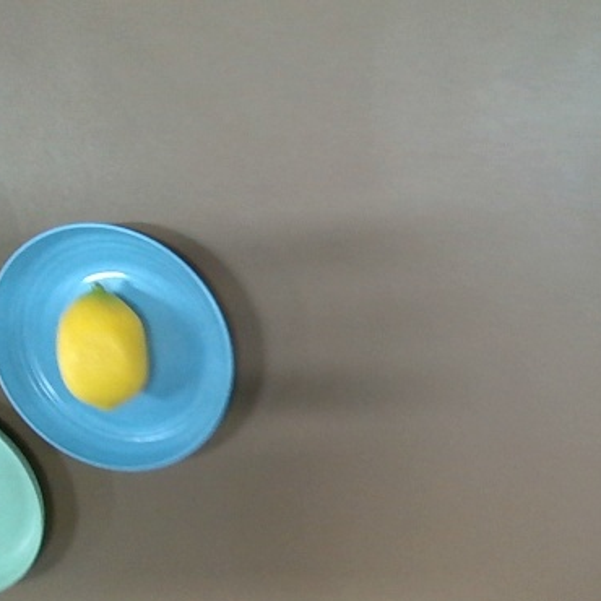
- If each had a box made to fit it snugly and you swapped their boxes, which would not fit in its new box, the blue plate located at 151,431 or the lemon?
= the blue plate
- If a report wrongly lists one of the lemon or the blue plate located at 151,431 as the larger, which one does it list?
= the lemon
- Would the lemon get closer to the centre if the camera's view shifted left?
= yes
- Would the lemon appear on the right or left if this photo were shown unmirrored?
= left
